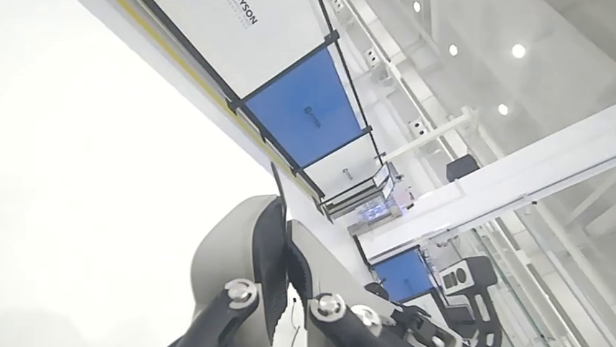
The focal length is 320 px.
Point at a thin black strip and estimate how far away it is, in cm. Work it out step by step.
Position in the image: (332, 37)
Opposite edges: (242, 104), (337, 33)
Span in pixels = √((337 - 242)² + (104 - 33)²) = 119 px
Physical span ≈ 88.0 cm
Depth = focal length · physical span / span in pixels = 320 · 88.0 / 119 = 236.6 cm
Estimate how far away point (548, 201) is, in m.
4.282
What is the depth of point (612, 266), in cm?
379.5
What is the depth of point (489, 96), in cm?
448.2
